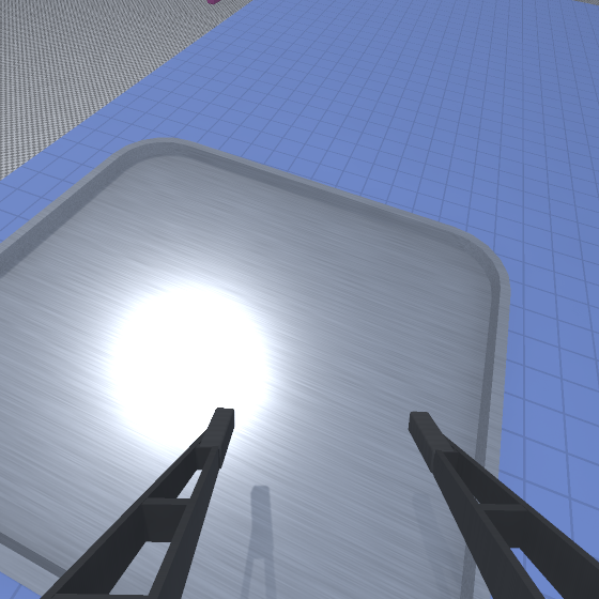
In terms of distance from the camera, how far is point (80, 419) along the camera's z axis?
16.6 centimetres

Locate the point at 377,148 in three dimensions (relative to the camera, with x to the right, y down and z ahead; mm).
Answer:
(72, -141, 315)

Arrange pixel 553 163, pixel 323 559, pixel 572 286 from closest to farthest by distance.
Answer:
pixel 323 559, pixel 572 286, pixel 553 163

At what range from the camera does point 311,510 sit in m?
0.15

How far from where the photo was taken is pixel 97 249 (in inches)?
8.79

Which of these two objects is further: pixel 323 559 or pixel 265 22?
pixel 265 22

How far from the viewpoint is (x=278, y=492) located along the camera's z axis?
155mm

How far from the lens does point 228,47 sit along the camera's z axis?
0.41 m

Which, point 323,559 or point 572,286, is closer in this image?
point 323,559

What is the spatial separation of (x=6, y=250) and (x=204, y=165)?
0.484 feet

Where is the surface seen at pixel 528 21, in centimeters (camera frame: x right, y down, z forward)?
(36.0, -43.6, 53.2)

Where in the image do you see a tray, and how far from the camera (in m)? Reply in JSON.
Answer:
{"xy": [266, 336], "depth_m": 0.198}

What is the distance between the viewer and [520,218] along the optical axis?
27.6 centimetres

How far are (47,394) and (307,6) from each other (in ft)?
1.95

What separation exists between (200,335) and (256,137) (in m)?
0.20

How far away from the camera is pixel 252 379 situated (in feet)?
0.60

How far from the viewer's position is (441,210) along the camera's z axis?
27.4 cm

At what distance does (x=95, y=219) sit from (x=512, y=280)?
0.30 meters
